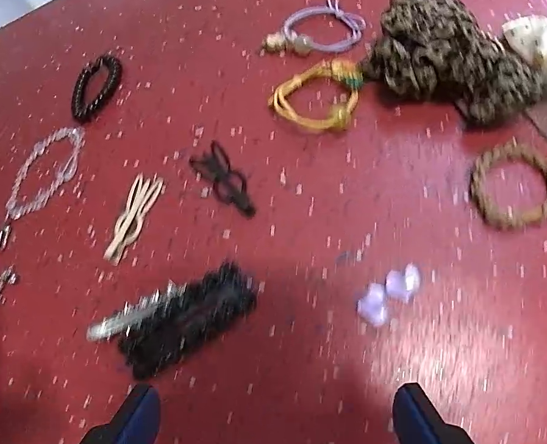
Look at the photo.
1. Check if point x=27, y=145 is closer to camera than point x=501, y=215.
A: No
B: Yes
A
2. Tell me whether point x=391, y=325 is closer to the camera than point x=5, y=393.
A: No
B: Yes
B
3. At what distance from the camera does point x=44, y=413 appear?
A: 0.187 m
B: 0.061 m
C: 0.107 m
A
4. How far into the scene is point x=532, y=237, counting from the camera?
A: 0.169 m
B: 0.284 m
A
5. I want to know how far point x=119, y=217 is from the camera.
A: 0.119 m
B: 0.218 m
B
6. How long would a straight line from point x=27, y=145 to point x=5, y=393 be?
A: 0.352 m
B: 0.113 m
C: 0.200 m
C
